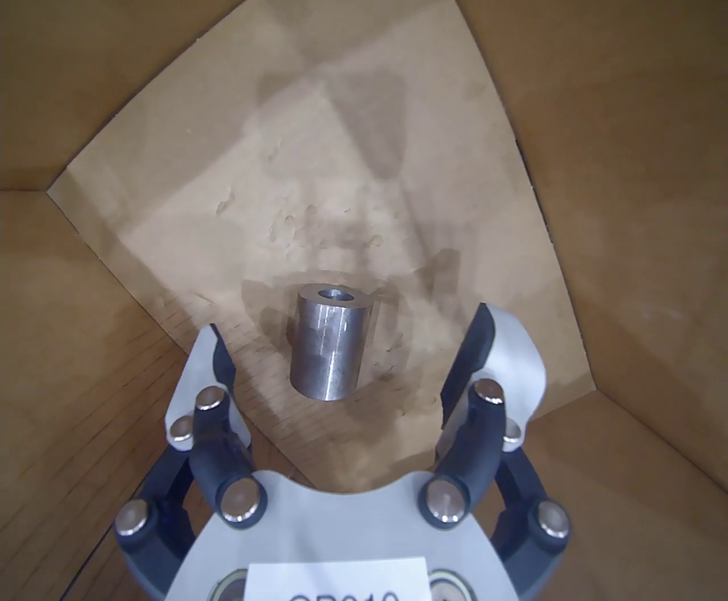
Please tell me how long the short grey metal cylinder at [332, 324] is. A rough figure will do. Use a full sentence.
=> The span of the short grey metal cylinder at [332, 324] along its longest direction is 6 centimetres.
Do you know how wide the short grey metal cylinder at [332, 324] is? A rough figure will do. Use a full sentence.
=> The short grey metal cylinder at [332, 324] has a width of 3 centimetres.
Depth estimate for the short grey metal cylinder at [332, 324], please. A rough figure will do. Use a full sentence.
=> The distance from the camera to the short grey metal cylinder at [332, 324] is 12 centimetres.
